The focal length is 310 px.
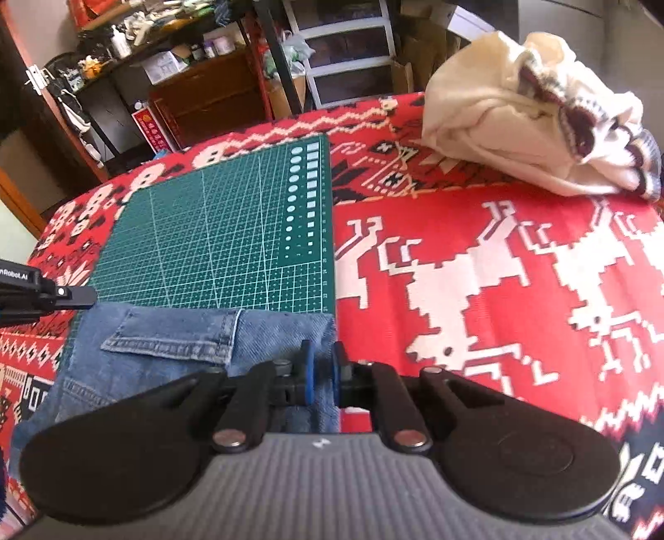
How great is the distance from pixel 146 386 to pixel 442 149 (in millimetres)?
316

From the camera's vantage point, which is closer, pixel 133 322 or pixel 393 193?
pixel 133 322

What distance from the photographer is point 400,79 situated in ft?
3.951

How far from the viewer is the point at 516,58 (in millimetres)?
176

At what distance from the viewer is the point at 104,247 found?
13.27 inches

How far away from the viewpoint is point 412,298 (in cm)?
19.7

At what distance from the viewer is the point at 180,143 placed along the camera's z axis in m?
1.500

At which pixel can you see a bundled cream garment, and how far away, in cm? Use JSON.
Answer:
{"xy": [518, 124], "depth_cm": 18.0}

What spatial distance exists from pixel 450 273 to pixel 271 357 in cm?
13.1

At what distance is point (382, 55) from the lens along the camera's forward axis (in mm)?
1212

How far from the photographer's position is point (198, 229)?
0.977 ft

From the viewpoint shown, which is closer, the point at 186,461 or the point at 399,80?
the point at 186,461

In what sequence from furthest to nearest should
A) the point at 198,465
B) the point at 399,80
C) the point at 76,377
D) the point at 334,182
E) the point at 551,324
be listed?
the point at 399,80, the point at 334,182, the point at 76,377, the point at 551,324, the point at 198,465

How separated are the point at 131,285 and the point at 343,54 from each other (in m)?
1.462

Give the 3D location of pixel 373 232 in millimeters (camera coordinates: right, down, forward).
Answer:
(42, -32, 239)

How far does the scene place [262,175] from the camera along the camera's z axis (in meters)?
0.325

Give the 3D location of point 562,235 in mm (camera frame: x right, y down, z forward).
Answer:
(194, -30, 189)

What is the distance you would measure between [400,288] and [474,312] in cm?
5.3
